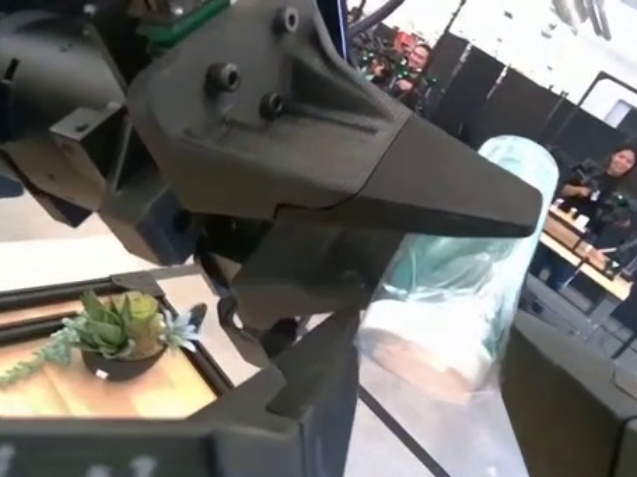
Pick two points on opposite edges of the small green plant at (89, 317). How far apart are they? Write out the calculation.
Actual span ~ 6.9 cm
Edges: (85, 293), (97, 352)
Span in the image = sqrt((97 - 85)**2 + (352 - 293)**2) = 60 px
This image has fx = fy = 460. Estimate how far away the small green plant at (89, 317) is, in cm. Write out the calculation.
Distance from the camera = focal length * actual span / span in the image = 460 * 6.9 / 60 = 52.9 cm
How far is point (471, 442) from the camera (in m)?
2.160
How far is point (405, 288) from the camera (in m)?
0.094
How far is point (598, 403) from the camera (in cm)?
6.3
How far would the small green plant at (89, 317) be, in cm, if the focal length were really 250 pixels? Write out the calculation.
Distance from the camera = focal length * actual span / span in the image = 250 * 6.9 / 60 = 28.8 cm
